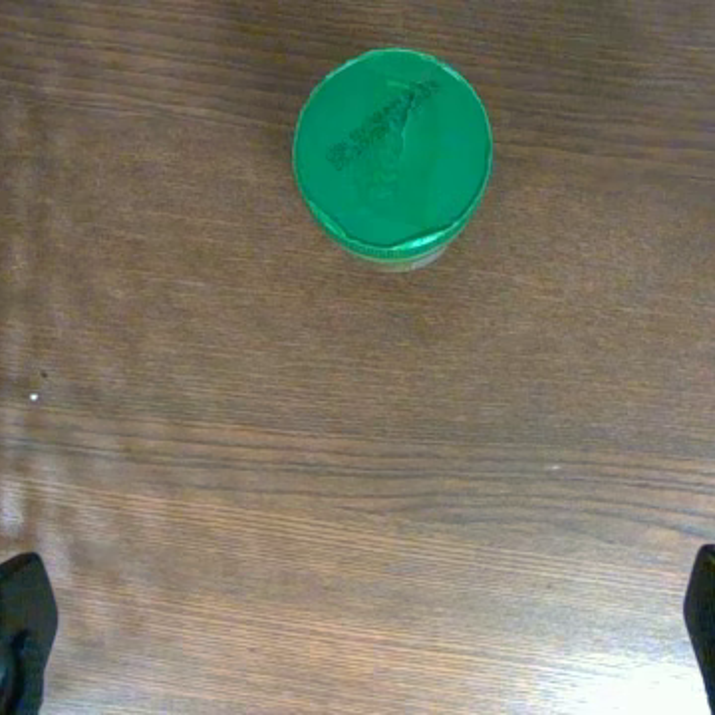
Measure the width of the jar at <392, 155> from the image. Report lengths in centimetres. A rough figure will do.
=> 7
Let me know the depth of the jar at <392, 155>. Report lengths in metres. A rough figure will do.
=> 0.21
